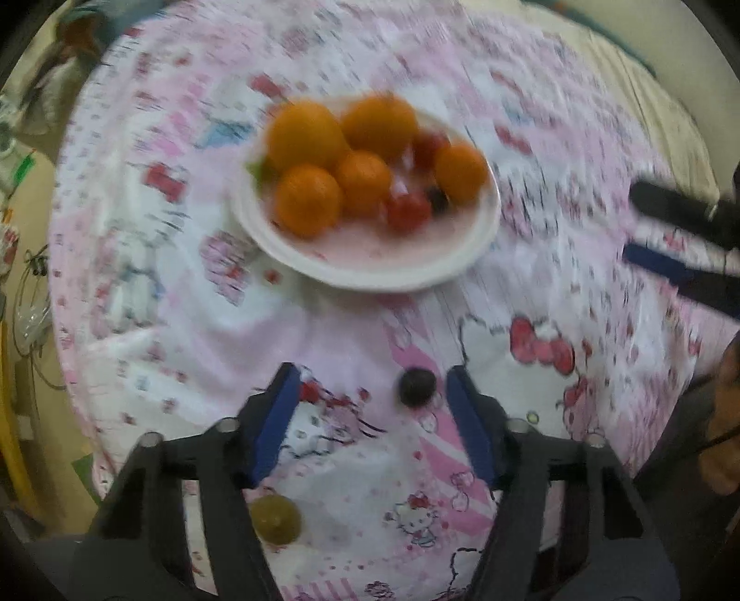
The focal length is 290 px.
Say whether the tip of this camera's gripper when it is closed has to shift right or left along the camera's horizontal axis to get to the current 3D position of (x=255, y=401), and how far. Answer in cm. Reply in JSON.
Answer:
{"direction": "left", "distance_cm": 3.8}

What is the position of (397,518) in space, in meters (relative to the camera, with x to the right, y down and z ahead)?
(0.015, 0.128, 0.127)

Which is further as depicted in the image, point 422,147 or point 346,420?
point 422,147

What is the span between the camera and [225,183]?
181 millimetres

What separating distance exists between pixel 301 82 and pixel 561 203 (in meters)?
0.30

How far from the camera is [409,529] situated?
0.403ft

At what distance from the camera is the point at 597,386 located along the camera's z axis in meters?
0.16

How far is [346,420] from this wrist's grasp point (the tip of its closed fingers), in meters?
0.04

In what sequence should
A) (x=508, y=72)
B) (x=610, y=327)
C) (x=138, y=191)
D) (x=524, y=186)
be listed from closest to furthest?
(x=138, y=191), (x=610, y=327), (x=524, y=186), (x=508, y=72)

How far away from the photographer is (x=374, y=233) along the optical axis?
0.640ft

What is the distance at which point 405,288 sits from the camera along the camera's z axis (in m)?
0.15

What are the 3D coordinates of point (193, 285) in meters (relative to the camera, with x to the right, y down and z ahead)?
(-0.109, -0.007, 0.149)

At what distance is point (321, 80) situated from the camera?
232mm

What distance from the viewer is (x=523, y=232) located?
201 millimetres

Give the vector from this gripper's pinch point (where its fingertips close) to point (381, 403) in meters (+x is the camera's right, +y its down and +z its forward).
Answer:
(0.006, 0.028, 0.029)

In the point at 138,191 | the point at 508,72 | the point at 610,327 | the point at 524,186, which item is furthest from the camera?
the point at 508,72

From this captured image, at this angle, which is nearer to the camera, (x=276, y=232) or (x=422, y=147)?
(x=276, y=232)

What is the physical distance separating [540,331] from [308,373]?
0.532 ft

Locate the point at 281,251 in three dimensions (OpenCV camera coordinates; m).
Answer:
(-0.051, -0.026, 0.155)

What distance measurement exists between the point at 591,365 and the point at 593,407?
3.2 centimetres

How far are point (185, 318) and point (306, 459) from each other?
0.11 m

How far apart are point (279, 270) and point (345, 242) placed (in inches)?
1.88

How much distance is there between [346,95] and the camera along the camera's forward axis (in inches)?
8.51

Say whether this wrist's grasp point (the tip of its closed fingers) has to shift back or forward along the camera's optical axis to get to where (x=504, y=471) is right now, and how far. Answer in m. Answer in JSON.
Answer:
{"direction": "back", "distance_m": 0.074}

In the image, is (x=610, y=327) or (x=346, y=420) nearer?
(x=346, y=420)

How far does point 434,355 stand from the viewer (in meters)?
0.17

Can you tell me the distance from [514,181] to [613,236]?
152mm
